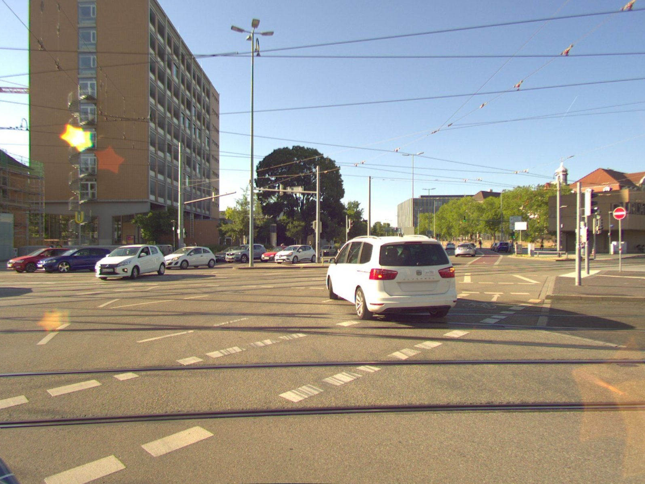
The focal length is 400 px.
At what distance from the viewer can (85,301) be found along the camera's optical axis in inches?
423

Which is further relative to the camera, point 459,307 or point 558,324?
point 558,324

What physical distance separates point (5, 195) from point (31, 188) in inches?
485

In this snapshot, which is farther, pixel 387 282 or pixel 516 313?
pixel 516 313

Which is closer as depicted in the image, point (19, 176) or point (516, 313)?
point (516, 313)

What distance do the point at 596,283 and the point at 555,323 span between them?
9885 millimetres

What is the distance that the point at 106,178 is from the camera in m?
56.5

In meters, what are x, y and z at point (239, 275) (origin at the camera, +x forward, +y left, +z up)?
(19.99, 4.18, -1.65)

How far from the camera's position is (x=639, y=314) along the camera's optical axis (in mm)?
9407

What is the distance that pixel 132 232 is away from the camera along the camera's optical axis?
200 feet

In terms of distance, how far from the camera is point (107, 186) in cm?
5654

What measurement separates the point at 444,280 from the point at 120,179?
2333 inches

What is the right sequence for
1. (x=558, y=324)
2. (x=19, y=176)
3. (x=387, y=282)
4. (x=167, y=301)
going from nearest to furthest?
(x=387, y=282), (x=558, y=324), (x=167, y=301), (x=19, y=176)

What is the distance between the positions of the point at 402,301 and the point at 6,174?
2160 inches

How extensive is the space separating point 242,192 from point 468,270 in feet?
124

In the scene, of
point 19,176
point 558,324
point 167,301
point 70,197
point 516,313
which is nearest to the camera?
point 558,324

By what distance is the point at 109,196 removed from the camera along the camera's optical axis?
5660 cm

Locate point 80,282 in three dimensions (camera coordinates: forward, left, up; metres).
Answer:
(16.57, 10.42, -1.69)

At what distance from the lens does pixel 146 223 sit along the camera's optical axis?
2165 inches

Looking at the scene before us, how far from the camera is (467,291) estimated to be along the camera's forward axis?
752cm

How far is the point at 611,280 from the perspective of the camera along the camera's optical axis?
17.7 meters

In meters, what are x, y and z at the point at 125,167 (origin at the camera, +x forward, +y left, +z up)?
(56.63, 28.68, 10.59)

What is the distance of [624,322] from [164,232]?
180 ft
